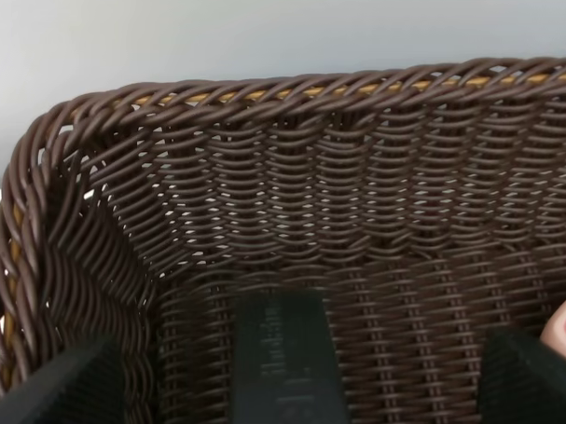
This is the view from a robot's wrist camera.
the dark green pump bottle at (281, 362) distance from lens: 0.173 m
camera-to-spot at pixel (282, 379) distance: 0.166 m
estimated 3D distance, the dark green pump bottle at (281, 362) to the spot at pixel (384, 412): 0.089 m
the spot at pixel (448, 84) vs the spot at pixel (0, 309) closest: the spot at pixel (0, 309)
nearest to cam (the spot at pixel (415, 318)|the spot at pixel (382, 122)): the spot at pixel (382, 122)
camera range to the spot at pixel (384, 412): 0.241 m
